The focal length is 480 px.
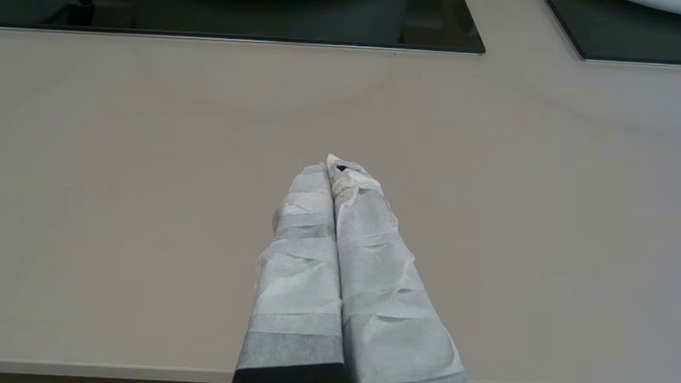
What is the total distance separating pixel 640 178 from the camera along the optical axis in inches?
12.78

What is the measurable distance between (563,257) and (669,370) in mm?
69

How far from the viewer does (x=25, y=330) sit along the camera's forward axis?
21.0cm

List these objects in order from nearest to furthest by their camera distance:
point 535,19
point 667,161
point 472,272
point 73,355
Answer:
1. point 73,355
2. point 472,272
3. point 667,161
4. point 535,19

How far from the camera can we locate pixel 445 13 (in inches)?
16.84

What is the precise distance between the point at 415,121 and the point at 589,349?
170 millimetres

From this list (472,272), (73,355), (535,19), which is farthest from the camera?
(535,19)

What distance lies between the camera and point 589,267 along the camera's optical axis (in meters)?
0.275

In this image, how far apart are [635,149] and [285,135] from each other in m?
0.234

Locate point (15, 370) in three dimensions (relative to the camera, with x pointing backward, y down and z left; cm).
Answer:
(-19.9, 8.0, 14.5)

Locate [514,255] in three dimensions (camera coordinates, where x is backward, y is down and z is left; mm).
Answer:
(-274, 35, -95)

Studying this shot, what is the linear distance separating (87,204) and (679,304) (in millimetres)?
323

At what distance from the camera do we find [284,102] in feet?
1.092

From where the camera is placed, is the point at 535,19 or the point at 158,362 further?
the point at 535,19

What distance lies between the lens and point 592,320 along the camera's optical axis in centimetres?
25.4

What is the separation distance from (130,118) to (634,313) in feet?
1.025

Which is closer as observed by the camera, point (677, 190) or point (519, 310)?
point (519, 310)

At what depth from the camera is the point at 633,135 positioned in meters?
0.351

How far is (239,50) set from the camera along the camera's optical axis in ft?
1.196

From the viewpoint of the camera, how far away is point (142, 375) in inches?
8.10

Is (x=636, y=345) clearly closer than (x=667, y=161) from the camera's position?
Yes

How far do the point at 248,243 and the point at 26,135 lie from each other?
166 millimetres

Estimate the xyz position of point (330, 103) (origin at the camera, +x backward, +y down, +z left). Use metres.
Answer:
(-0.338, -0.061, 0.008)
